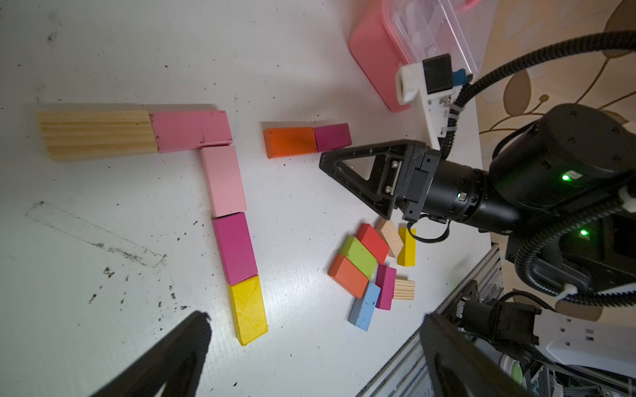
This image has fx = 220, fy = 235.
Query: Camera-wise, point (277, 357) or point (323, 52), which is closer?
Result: Point (277, 357) is the nearer one.
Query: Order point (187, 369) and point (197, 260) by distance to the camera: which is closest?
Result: Point (187, 369) is in front.
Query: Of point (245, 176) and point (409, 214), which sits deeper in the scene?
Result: point (245, 176)
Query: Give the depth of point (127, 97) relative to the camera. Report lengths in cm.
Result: 18.0cm or so.
